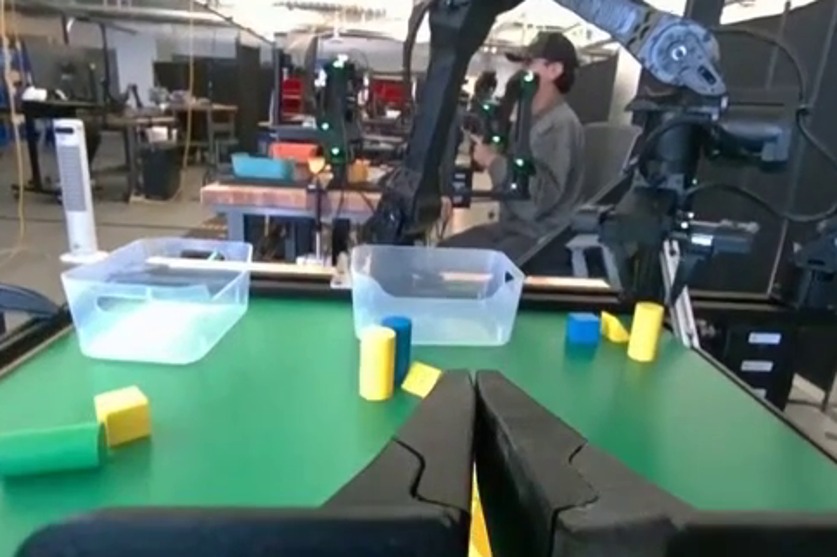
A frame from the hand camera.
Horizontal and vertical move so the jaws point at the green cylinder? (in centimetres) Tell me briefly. Adjust 27.0 centimetres to the left and 17.0 centimetres down.
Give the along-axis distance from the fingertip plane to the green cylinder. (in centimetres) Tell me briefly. The green cylinder is 22.4 centimetres ahead.
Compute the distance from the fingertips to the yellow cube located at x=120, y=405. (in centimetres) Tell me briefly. Roughly 40.3 centimetres.
